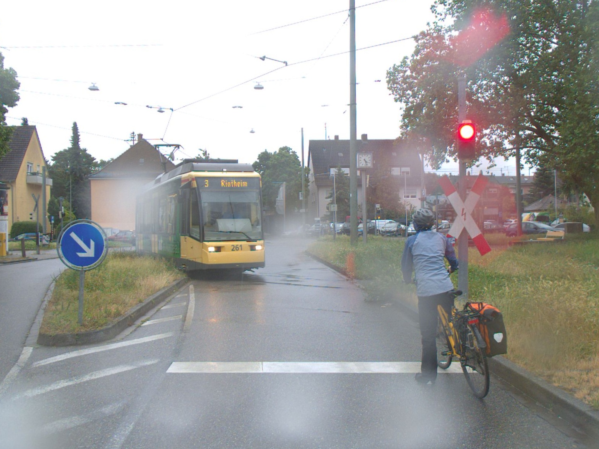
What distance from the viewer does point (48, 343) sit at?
8.26 meters

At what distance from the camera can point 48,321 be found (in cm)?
876

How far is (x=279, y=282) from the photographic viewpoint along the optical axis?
1619 cm

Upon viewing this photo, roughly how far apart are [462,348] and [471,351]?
0.36 meters

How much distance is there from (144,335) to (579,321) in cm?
561

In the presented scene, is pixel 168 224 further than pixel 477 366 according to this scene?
Yes

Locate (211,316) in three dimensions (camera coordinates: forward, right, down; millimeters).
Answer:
(8980, -1279, 1278)

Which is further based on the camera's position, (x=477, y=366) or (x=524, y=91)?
(x=524, y=91)

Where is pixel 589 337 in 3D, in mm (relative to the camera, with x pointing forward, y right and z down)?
(6852, 3190, 1189)

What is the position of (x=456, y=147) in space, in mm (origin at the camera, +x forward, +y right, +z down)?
(39712, 10011, -4701)

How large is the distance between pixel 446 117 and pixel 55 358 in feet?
98.2

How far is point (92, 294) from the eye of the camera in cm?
1098

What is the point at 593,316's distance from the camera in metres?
6.94

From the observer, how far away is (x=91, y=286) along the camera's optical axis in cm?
1234

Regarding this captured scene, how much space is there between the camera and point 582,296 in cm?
840

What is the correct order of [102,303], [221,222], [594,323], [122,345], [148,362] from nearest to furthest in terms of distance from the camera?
1. [594,323]
2. [122,345]
3. [148,362]
4. [102,303]
5. [221,222]

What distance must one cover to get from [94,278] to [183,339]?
5491mm

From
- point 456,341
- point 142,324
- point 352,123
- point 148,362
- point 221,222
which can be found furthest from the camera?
point 352,123

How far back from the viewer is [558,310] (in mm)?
7402

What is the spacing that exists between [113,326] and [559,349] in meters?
5.63

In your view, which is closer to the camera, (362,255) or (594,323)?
(594,323)

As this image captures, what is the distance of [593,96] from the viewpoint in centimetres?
2880

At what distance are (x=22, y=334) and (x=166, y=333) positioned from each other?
1.91 m
